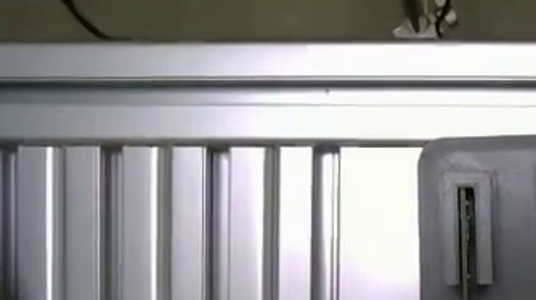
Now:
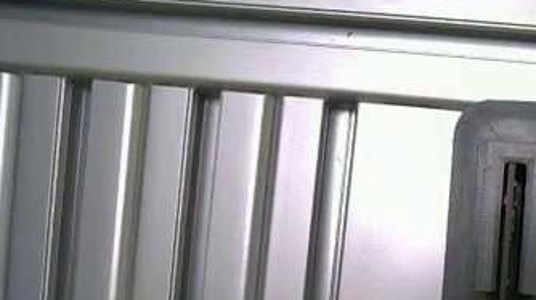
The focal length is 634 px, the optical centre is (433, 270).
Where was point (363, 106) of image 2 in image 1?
[344, 150]
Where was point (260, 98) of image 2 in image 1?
[261, 150]
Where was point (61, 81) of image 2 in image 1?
[96, 149]
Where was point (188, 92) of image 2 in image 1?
[202, 150]
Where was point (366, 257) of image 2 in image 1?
[357, 269]
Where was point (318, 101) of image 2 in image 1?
[308, 149]
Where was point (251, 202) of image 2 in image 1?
[260, 233]
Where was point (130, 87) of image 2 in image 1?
[154, 149]
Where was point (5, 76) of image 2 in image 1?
[49, 149]
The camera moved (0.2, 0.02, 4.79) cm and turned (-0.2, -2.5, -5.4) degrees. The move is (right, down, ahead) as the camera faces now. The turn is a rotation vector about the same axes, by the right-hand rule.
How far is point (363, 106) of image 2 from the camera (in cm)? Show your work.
Match in image 1: (344, 150)
Lens distortion: small
With the camera's turn undone = (344, 150) rotated by (0.2, 2.5, 5.4) degrees = (384, 142)
Disparity in y = 142 − 106 = 36 px
Pixels from centre = 142 − 270 = -128 px
Depth = (focal length × move down − pixels from centre × move ahead) ÷ disparity = (634 × 0.02 − (-128) × 4.79) ÷ 36 = (12.68 − (-613.12)) ÷ 36 = 625.8 ÷ 36 = 17.4 cm
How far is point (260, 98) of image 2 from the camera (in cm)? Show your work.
Match in image 1: (261, 150)
Lens distortion: small
With the camera's turn undone = (261, 150) rotated by (0.2, 2.5, 5.4) degrees = (302, 135)
Disparity in x = 302 − 260 = 42 px
Pixels from centre = 302 − 433 = -131 px
Depth = (focal length × move right − pixels from centre × move ahead) ÷ disparity = (634 × 0.2 − (-131) × 4.79) ÷ 42 = (126.8 − (-627.49)) ÷ 42 = 754.29 ÷ 42 = 18.0 cm
